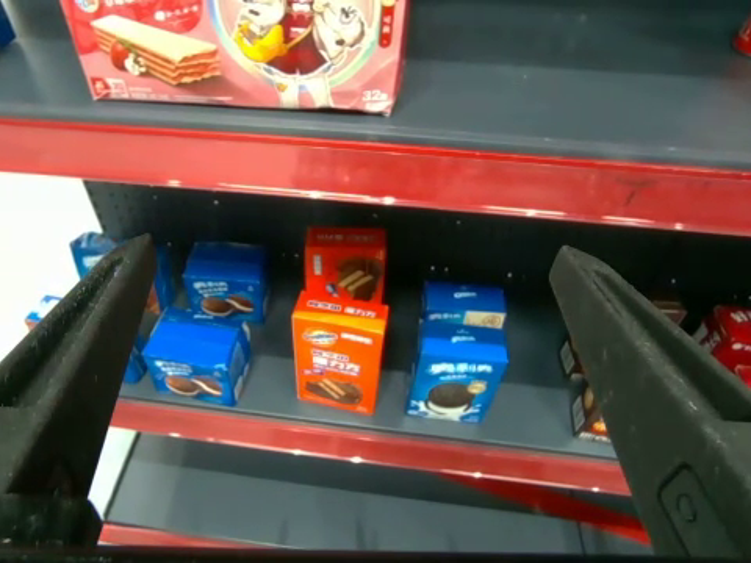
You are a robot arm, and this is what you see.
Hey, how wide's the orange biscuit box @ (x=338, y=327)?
The real width of the orange biscuit box @ (x=338, y=327) is roughly 10.2 cm.
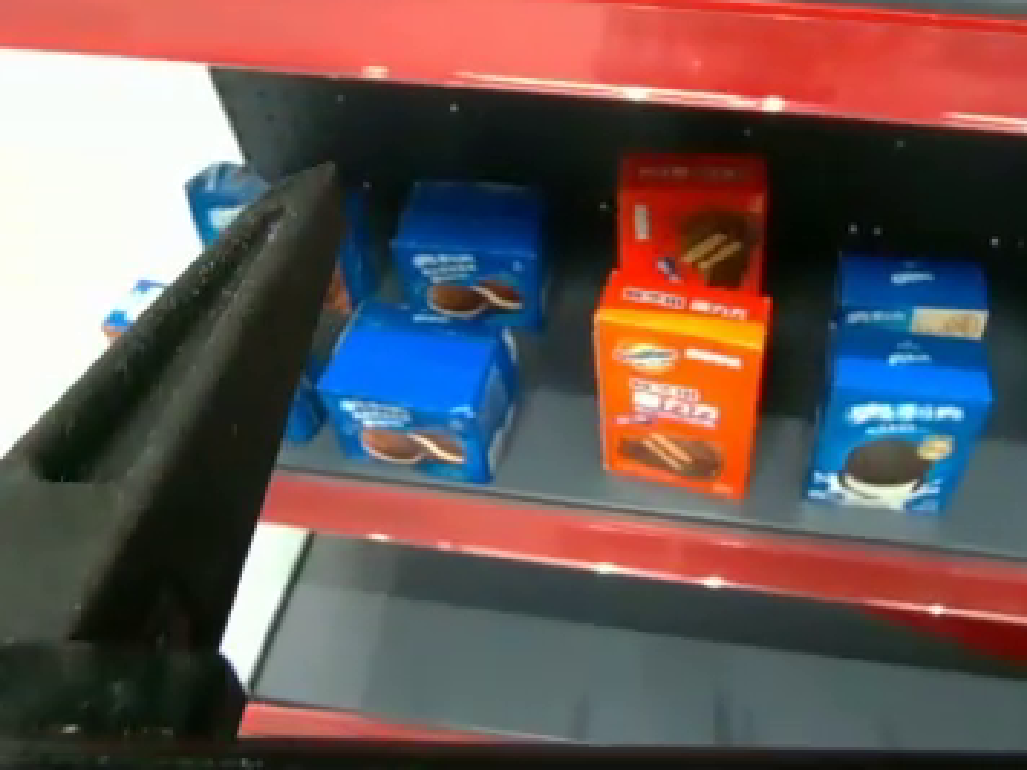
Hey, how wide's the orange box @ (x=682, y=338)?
The real width of the orange box @ (x=682, y=338) is roughly 10.2 cm.
